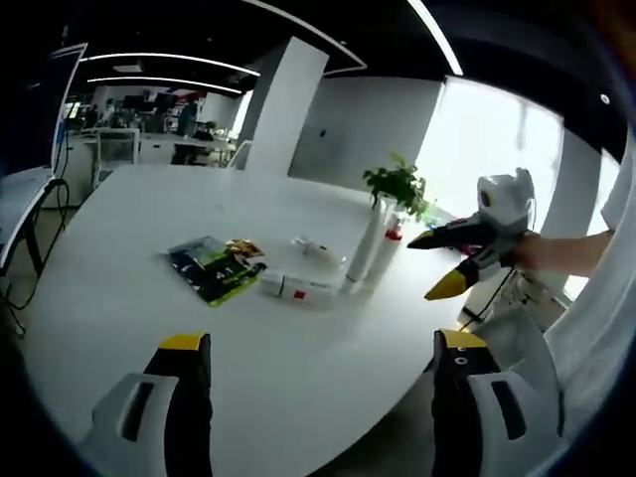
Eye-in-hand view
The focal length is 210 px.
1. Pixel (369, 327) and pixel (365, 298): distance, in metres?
Roughly 0.077 metres in a straight line.
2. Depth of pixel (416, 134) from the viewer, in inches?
About 91.7 inches.
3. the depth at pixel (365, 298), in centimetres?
Its depth is about 38.7 centimetres.
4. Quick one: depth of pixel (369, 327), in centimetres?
31.5 centimetres or so.
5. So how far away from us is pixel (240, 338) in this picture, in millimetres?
Roughly 225 millimetres from the viewpoint.
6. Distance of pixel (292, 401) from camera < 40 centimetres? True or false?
true
